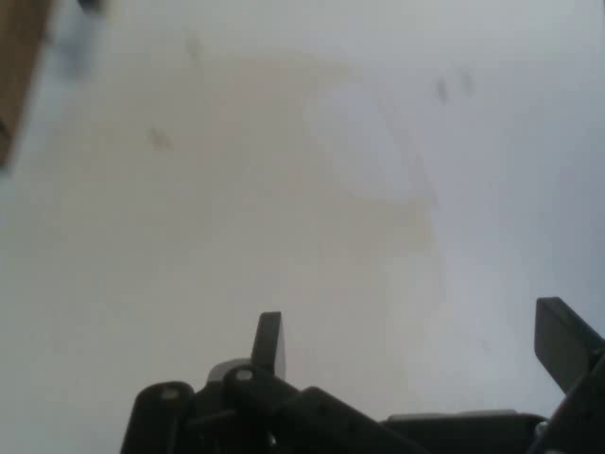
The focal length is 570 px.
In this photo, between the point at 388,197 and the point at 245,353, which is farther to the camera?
the point at 388,197

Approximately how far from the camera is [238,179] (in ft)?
1.225

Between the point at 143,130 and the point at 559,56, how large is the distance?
30.3cm

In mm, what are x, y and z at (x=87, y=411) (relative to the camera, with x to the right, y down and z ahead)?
(-119, 103, 320)

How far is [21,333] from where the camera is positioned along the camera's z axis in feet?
1.089

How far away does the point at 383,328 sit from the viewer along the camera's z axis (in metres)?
0.347

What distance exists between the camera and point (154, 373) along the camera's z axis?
0.329 meters

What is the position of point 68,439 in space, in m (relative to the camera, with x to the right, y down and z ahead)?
(-0.128, 0.116, 0.315)

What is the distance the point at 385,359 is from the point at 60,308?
0.636ft

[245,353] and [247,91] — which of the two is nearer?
[245,353]

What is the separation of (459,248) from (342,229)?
2.99 inches

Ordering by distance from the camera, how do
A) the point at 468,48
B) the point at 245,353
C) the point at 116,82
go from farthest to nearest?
the point at 468,48, the point at 116,82, the point at 245,353

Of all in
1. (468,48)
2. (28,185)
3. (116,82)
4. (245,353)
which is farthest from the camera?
(468,48)

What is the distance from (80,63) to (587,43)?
365mm

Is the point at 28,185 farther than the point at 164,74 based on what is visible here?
No

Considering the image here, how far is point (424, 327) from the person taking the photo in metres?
0.349

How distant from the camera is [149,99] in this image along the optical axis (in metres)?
0.388

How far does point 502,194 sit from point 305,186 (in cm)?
13.1

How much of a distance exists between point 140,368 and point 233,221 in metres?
0.103

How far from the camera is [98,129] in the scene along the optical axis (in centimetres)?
37.9

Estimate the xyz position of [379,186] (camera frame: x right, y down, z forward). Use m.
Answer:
(0.051, -0.026, 0.378)

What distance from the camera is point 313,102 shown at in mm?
396

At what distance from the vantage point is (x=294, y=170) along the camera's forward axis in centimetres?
37.8
